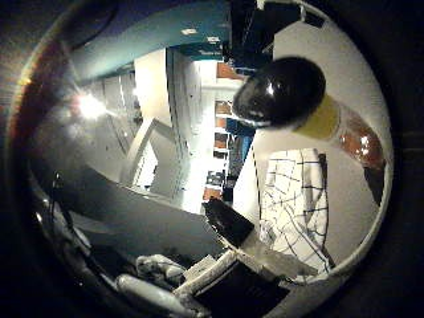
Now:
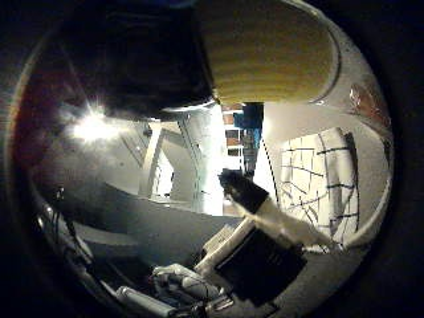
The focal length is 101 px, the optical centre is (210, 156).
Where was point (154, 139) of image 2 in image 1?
[143, 129]
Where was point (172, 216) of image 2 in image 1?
[151, 209]
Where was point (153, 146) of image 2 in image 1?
[141, 135]
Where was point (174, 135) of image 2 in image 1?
[164, 128]
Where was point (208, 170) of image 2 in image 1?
[192, 168]
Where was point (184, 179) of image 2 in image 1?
[167, 174]
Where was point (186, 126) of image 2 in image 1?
[178, 121]
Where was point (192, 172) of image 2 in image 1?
[176, 168]
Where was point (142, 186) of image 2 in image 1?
[124, 174]
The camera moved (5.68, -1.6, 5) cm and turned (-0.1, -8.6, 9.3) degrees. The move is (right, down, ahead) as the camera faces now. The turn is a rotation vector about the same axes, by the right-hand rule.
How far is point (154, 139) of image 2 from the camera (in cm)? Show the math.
In image 1: (143, 129)
Lens distortion: too large to triangulate
Depth ≈ 366.3 cm
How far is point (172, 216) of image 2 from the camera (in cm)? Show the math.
In image 1: (151, 209)
Lens distortion: too large to triangulate
Depth ≈ 221.7 cm
